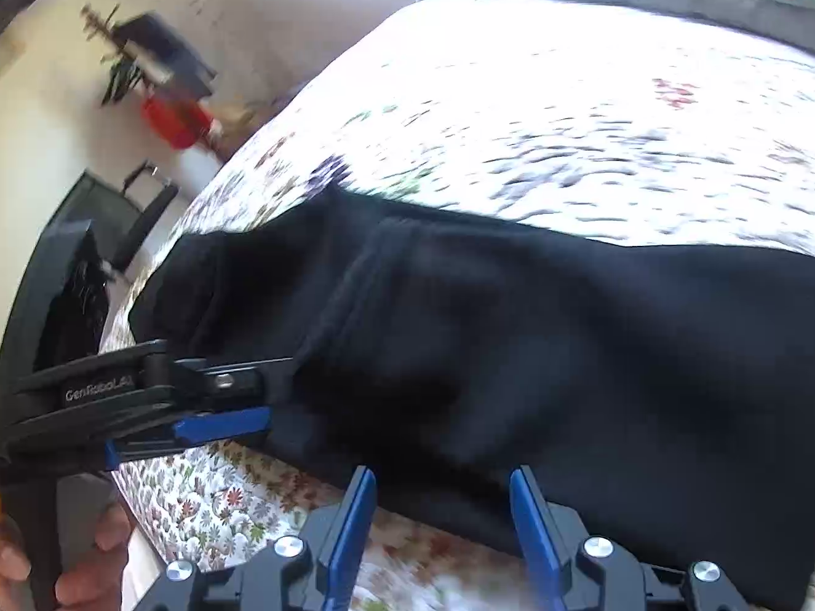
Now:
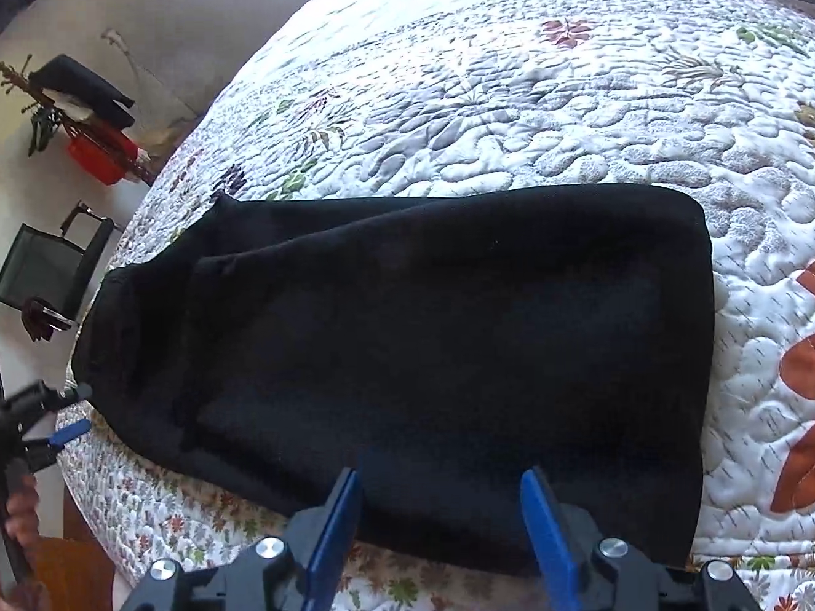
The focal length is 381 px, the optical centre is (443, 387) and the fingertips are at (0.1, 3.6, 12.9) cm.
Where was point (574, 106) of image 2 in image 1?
[684, 172]
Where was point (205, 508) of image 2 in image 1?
[273, 487]
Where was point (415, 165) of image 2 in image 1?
[539, 196]
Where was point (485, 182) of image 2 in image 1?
[607, 228]
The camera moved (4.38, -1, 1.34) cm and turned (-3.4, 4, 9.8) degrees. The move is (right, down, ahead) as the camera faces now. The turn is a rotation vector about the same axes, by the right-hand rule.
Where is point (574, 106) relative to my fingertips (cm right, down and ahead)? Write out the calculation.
Match in image 1: (684, 172)
Lens distortion: too large to triangulate
Estimated depth ~ 17.7 cm
Right of the camera ~ 8.1 cm
Down from the camera ~ -17.4 cm
Offset = (right, down, depth) - fingertips = (8.1, -17.4, 17.7) - (0.1, 3.6, 12.9) = (8.0, -21.0, 4.8) cm
If I closed now, would that point be between the fingertips? no
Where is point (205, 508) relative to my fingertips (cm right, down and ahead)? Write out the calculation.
Match in image 1: (273, 487)
Lens distortion: too large to triangulate
Estimated depth ~ 20.6 cm
Right of the camera ~ -15.7 cm
Down from the camera ~ 8.0 cm
Offset = (right, down, depth) - fingertips = (-15.7, 8.0, 20.6) - (0.1, 3.6, 12.9) = (-15.8, 4.4, 7.7) cm
If I closed now, would that point be between the fingertips? no
